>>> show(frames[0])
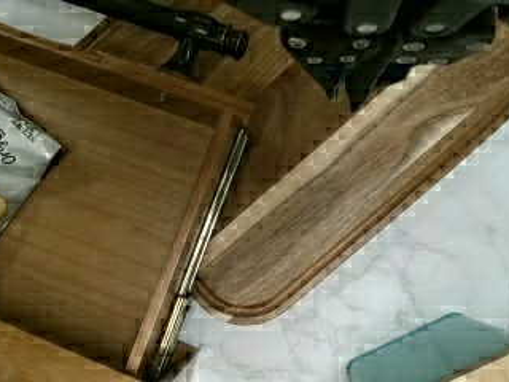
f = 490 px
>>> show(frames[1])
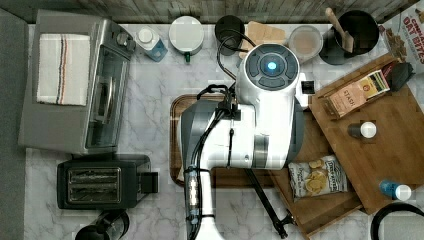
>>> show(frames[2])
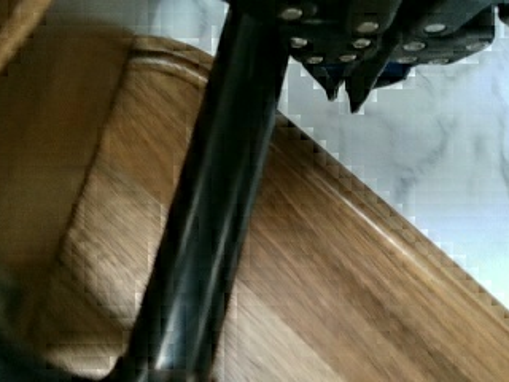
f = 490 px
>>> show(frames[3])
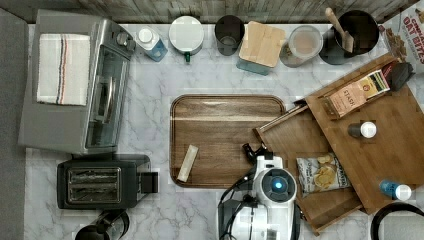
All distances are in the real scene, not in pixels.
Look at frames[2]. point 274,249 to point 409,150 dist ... 0.084m
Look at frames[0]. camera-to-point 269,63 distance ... 0.450m
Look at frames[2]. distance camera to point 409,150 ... 0.229m
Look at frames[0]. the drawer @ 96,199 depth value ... 0.437m
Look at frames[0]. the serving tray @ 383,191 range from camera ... 0.431m
